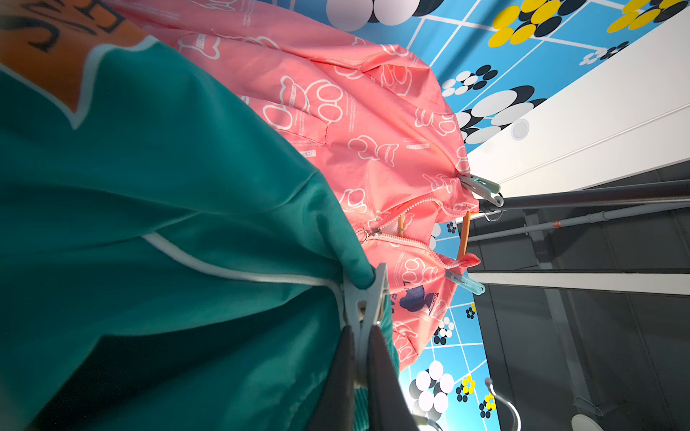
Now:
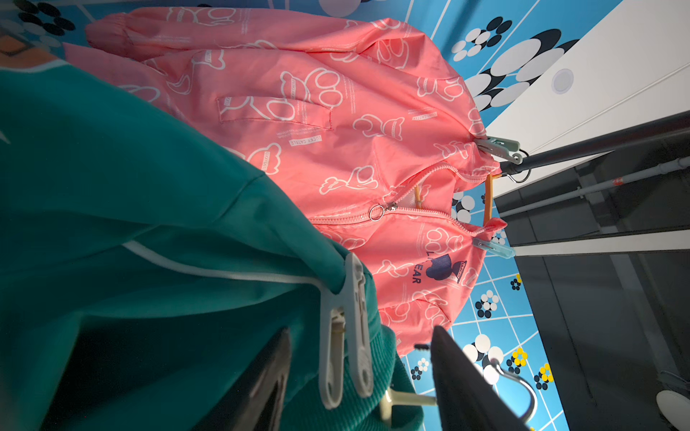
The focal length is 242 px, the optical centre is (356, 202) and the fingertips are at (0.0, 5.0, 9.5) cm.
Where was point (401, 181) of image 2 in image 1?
[388, 208]
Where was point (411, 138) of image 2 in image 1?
[402, 165]
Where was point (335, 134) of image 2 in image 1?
[330, 151]
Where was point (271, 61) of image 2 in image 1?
[272, 62]
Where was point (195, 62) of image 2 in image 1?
[183, 44]
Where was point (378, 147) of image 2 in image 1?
[372, 171]
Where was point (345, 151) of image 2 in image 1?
[338, 170]
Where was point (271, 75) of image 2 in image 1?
[271, 77]
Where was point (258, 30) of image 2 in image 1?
[261, 25]
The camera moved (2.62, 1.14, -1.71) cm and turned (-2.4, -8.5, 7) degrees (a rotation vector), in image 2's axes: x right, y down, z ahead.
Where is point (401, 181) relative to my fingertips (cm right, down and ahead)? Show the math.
Match in image 1: (388, 208)
Lens distortion: small
With the camera's turn undone = (388, 208) rotated by (2.4, 8.5, -7) degrees = (425, 192)
Parallax in x = 425 - 401 = 24 px
Pixels from centre = 425 - 356 = 69 px
Depth = (focal length * move right - pixels from centre * move ahead) / parallax = (242 * 2.62 - 69 * (-1.71)) / 24 = (634.04 - (-117.99)) / 24 = 752.03 / 24 = 31.3 cm
Right of the camera: about 5.9 cm
Down from the camera: about -2.5 cm
Offset = (right, down, depth) - fingertips = (5.9, -2.5, 31.3) - (0.0, 5.0, 9.5) = (5.9, -7.5, 21.8) cm
Between the fingers? no
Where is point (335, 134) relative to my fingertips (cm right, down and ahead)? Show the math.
Match in image 1: (330, 151)
Lens distortion: small
With the camera's turn undone = (330, 151) rotated by (2.4, 8.5, -7) degrees = (359, 142)
Parallax in x = 359 - 335 = 24 px
Pixels from centre = 359 - 356 = 3 px
Depth = (focal length * move right - pixels from centre * move ahead) / parallax = (242 * 2.62 - 3 * (-1.71)) / 24 = (634.04 - (-5.13)) / 24 = 639.17 / 24 = 26.6 cm
Right of the camera: about -2.3 cm
Down from the camera: about -7.0 cm
Offset = (right, down, depth) - fingertips = (-2.3, -7.0, 26.6) - (0.0, 5.0, 9.5) = (-2.3, -12.0, 17.1) cm
Between the fingers? no
